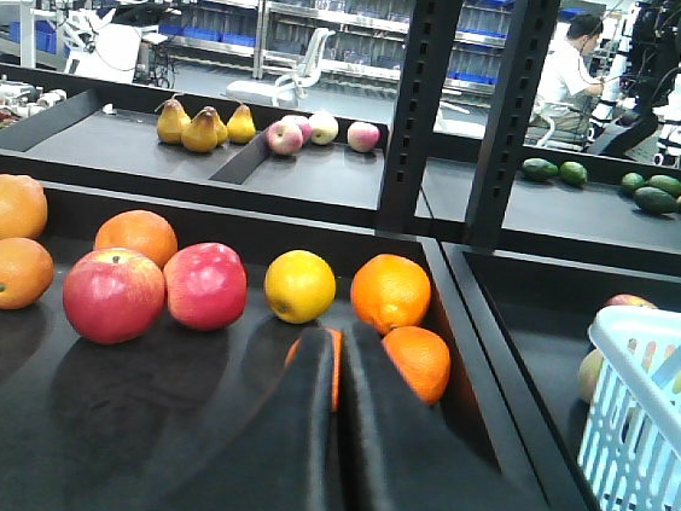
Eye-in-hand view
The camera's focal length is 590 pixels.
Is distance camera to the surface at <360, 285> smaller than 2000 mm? Yep
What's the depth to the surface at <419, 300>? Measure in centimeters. Approximately 68.7 cm
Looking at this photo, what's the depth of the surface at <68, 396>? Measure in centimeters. Approximately 53.4 cm
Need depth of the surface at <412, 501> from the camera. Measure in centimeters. Approximately 6.7 cm
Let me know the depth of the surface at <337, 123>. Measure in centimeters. Approximately 159.5 cm
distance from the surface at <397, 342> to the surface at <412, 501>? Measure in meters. Approximately 0.519 m
